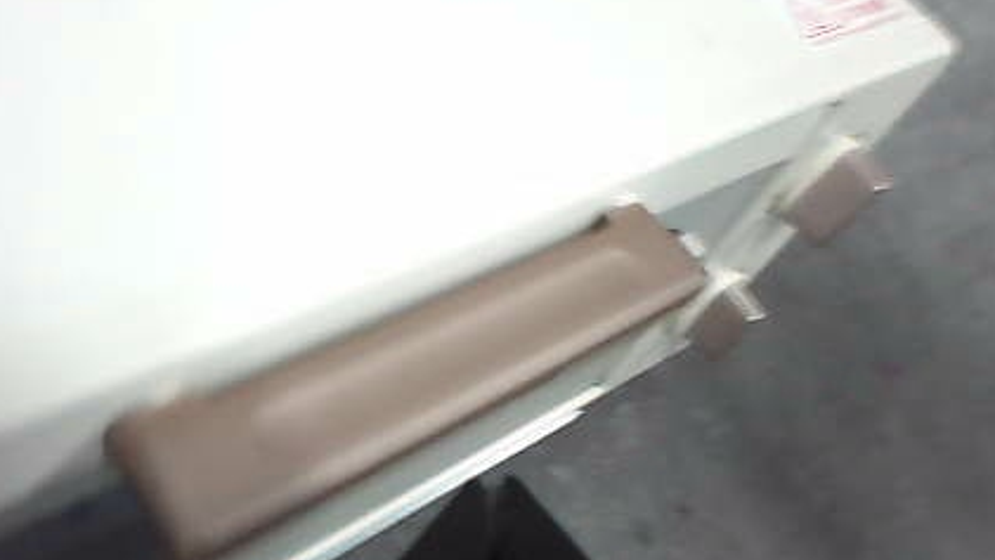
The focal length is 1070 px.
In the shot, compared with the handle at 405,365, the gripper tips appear lower.
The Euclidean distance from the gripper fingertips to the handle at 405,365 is 3.4 inches.
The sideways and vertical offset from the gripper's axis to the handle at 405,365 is 0.7 inches to the left and 0.9 inches down.
